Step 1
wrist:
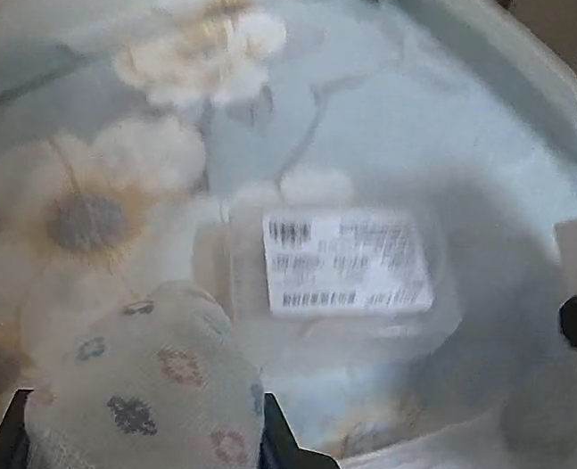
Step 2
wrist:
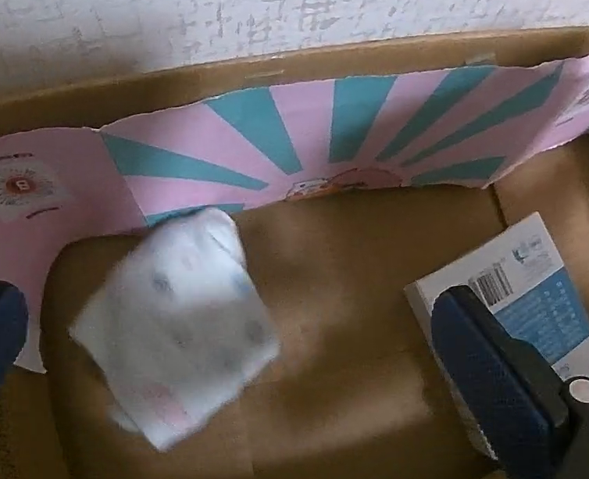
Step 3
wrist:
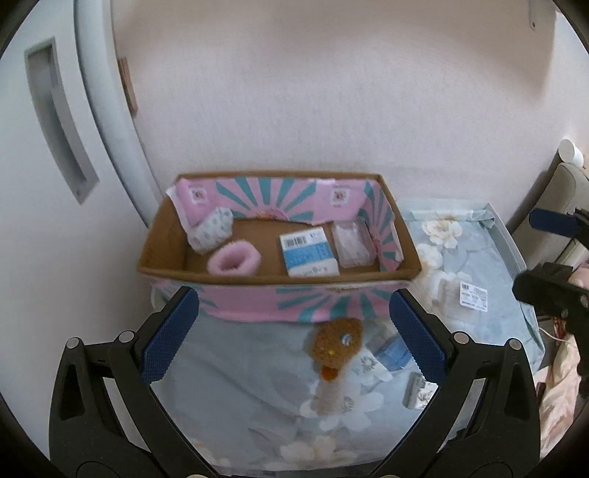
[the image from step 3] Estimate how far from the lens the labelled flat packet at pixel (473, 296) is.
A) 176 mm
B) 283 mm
B
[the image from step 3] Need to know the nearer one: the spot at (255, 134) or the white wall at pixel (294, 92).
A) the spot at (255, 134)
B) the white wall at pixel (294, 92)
B
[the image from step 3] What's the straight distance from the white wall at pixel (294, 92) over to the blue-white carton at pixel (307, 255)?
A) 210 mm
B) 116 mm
A
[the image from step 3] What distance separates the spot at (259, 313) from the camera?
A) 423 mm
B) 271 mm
B
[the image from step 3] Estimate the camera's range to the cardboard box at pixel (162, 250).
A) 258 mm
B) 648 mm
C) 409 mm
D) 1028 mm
A
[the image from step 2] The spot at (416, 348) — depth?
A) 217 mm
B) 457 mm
A
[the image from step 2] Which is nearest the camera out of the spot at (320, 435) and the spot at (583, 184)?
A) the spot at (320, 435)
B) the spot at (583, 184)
A
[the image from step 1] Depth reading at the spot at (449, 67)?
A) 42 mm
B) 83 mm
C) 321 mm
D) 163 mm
C
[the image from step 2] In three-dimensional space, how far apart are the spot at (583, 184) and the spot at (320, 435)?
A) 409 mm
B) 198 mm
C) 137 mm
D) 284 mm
B
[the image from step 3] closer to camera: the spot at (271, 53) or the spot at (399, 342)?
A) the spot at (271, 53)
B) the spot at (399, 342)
A
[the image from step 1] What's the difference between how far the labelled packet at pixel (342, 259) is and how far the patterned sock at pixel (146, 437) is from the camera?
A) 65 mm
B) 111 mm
B
